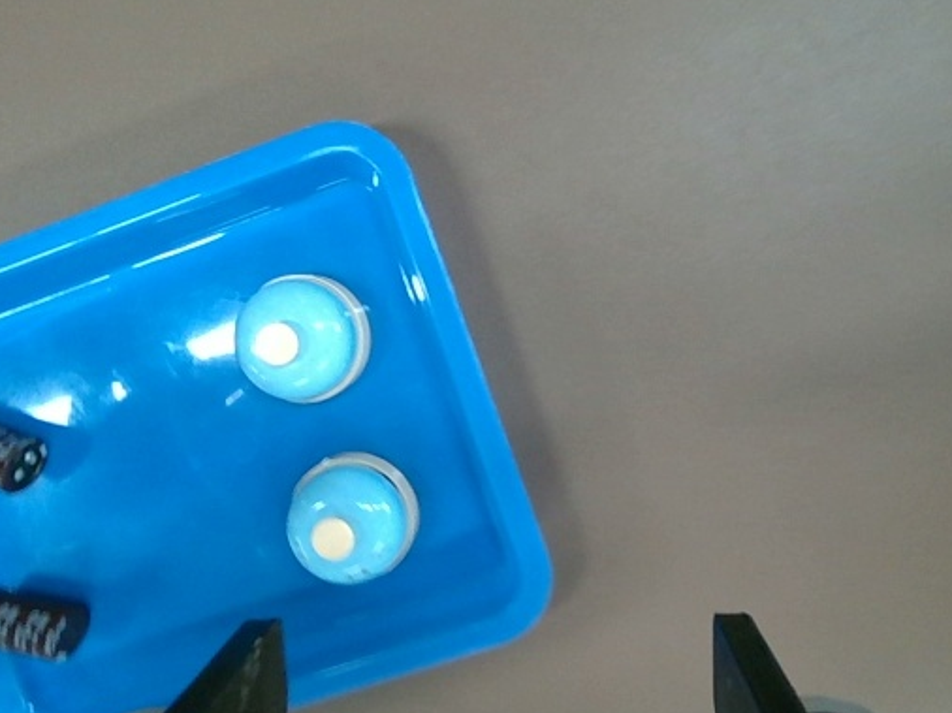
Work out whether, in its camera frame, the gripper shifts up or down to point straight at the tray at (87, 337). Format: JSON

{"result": "up"}

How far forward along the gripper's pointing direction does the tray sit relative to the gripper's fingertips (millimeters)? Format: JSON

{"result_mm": 219}

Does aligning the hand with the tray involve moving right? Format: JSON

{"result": false}

